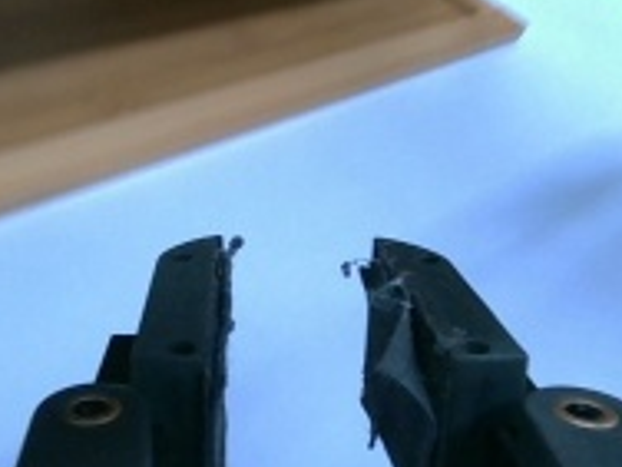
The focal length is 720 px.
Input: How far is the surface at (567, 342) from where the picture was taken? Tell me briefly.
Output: From the lens, the surface at (567, 342) is about 27.4cm away.
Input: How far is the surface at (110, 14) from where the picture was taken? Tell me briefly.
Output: From the lens, the surface at (110, 14) is about 31.8cm away.
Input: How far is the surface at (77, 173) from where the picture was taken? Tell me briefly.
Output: From the lens, the surface at (77, 173) is about 24.4cm away.
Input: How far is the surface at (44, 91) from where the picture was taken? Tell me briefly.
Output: From the lens, the surface at (44, 91) is about 27.1cm away.
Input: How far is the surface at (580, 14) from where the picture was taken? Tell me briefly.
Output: From the lens, the surface at (580, 14) is about 48.2cm away.
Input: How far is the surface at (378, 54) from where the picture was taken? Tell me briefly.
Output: From the lens, the surface at (378, 54) is about 35.3cm away.
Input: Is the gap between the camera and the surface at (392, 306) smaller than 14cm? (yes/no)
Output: yes
